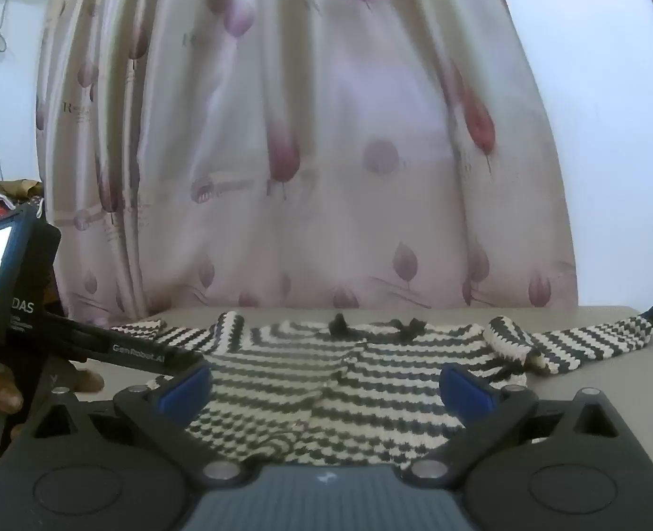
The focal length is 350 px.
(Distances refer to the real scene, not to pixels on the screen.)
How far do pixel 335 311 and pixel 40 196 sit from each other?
1158 mm

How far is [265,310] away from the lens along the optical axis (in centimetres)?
83.7

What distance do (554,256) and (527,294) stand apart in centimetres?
9.9

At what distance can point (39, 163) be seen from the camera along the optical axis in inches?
38.13

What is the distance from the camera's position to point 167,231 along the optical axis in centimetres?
88.2

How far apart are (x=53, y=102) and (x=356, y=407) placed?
1448 mm

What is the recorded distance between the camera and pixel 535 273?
0.638 metres

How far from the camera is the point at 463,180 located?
63.1cm

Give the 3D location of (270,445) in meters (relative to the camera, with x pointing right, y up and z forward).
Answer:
(-0.053, -0.170, 0.300)

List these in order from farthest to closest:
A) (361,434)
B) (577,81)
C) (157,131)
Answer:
1. (157,131)
2. (577,81)
3. (361,434)

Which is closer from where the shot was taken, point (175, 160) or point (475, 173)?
point (475, 173)

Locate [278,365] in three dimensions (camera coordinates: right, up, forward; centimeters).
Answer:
(-7.0, -14.4, 49.1)

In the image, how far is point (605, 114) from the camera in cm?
53.3

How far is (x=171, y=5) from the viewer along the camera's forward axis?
2.380 feet

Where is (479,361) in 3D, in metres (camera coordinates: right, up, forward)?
(0.203, -0.125, 0.422)

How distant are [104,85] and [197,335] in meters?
0.860

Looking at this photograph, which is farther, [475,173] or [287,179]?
[287,179]

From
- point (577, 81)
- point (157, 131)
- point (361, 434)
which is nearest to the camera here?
point (361, 434)

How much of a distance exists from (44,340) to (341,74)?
28.75 inches

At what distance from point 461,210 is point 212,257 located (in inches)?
24.71

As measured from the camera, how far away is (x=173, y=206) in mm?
869

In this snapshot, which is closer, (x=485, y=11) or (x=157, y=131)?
(x=485, y=11)

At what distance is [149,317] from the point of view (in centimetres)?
87.8
